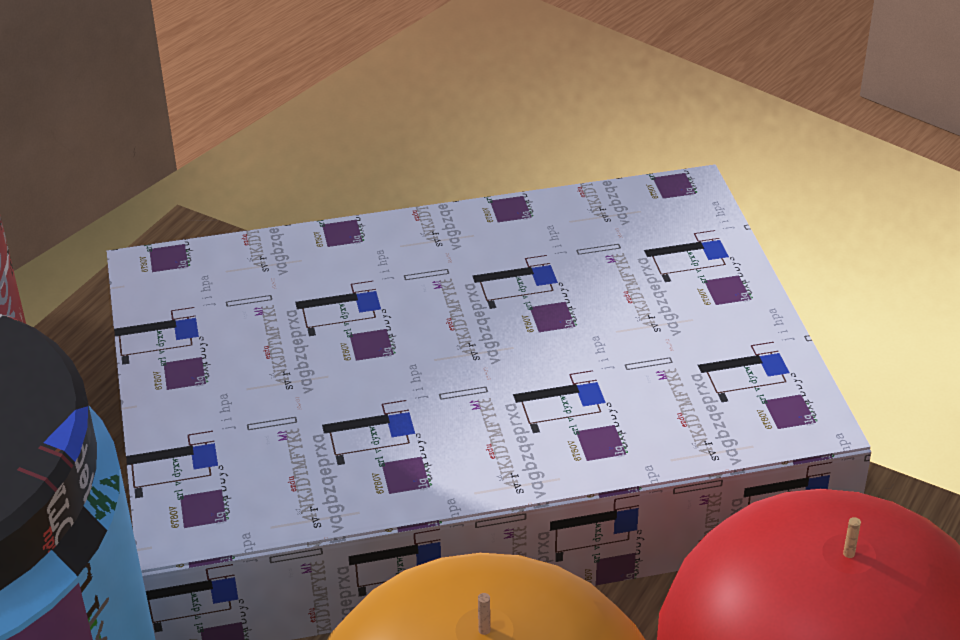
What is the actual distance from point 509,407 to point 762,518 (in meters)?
0.098

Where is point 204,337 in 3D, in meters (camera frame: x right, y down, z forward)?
(-0.078, 0.005, 0.501)

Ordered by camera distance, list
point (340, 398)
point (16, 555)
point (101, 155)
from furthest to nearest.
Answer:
point (101, 155) → point (340, 398) → point (16, 555)

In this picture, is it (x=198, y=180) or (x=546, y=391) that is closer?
(x=546, y=391)

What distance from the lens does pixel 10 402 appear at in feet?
1.094

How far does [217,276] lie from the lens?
0.522m

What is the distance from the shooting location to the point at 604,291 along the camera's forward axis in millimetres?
515

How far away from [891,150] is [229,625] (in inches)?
12.04

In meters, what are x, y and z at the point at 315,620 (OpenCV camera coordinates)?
(-0.043, 0.078, 0.460)

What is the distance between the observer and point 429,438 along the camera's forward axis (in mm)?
469

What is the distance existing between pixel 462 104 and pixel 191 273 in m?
0.165

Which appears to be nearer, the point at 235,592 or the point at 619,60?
the point at 235,592

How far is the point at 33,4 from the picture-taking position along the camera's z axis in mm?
852

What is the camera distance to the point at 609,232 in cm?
53.6

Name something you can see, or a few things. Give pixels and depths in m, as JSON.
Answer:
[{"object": "book", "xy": [458, 397], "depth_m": 0.481}]

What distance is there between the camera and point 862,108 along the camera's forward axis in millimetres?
2271

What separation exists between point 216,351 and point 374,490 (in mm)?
72

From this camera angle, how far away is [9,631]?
317 millimetres
